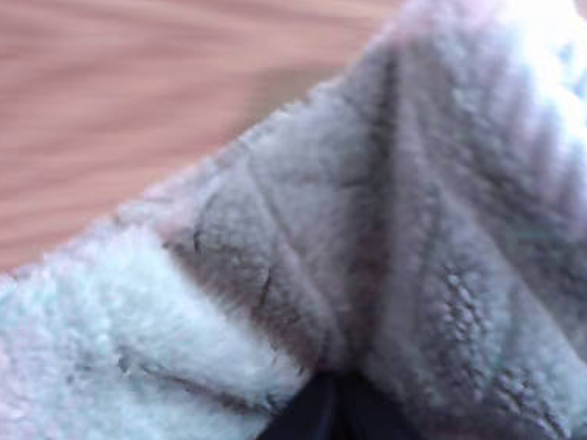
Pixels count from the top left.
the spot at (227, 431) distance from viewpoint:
11.0 cm
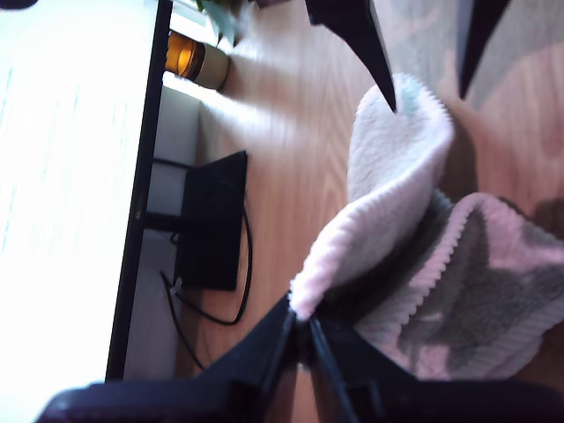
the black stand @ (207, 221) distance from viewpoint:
54.9 cm
